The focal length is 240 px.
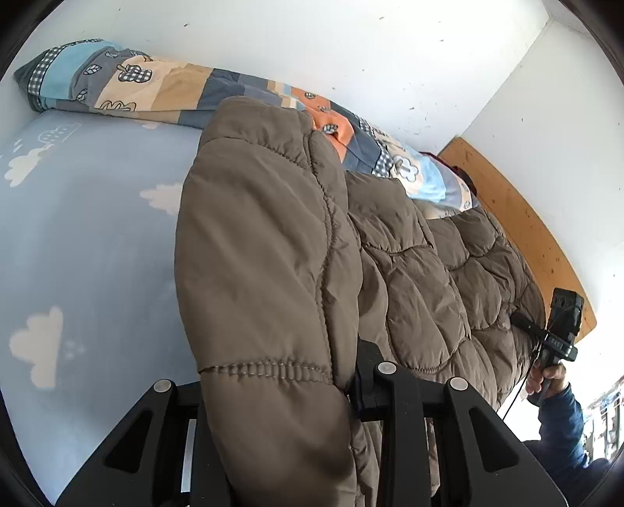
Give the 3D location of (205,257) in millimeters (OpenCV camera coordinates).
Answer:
(-31, -1, 67)

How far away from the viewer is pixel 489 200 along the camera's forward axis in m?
0.991

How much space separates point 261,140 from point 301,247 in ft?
0.188

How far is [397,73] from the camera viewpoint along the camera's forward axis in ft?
2.643

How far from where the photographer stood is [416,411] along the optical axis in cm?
5.1

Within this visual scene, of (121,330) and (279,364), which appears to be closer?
(279,364)

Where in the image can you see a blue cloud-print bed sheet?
[90,242]

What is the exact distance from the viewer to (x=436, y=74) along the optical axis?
0.808 metres

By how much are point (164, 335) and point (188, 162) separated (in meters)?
0.328

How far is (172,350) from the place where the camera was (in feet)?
0.627

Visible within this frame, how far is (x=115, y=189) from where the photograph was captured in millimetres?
261

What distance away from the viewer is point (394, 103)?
3.095 feet

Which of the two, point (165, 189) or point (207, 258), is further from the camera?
point (165, 189)

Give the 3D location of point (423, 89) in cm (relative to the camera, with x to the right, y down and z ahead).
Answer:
(56.2, -85.4, 87.9)

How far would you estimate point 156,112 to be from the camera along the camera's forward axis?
36.8cm

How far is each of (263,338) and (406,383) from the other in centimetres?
4.5

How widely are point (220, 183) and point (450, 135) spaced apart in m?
1.552

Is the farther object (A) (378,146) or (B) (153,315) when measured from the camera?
(A) (378,146)
